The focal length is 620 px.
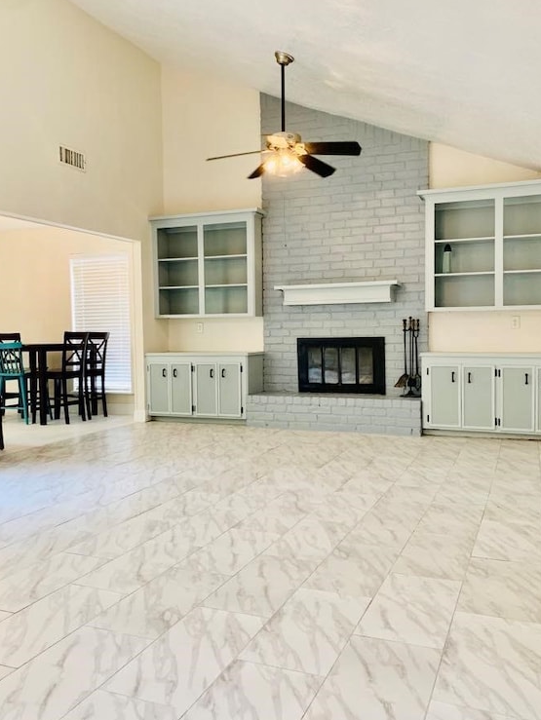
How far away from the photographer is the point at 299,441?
19.7 ft

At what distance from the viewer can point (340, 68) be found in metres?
5.05

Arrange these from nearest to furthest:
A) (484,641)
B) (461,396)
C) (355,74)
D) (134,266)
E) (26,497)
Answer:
(484,641), (26,497), (355,74), (461,396), (134,266)

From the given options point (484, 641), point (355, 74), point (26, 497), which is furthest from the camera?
point (355, 74)

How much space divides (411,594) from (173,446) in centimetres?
361

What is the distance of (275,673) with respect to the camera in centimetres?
196

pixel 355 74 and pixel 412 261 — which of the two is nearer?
pixel 355 74

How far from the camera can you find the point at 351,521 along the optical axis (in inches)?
138

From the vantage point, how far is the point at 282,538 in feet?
10.6

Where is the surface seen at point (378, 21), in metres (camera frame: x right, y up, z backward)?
(0.65, 2.04, -3.78)

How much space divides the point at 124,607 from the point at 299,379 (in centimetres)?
500

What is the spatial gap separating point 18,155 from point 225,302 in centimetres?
290

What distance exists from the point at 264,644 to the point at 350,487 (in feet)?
7.18

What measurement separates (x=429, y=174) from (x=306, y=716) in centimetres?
596

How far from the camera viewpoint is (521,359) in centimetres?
585

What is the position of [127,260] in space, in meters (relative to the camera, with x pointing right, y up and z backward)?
(-1.96, 1.36, -8.49)

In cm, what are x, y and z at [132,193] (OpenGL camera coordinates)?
(-160, 192, -718)

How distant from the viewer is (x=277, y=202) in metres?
7.30

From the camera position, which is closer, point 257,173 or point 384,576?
point 384,576

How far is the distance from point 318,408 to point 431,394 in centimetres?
117

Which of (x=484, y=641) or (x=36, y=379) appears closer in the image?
(x=484, y=641)

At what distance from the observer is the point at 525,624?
230 centimetres

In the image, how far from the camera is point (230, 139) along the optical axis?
7491 mm
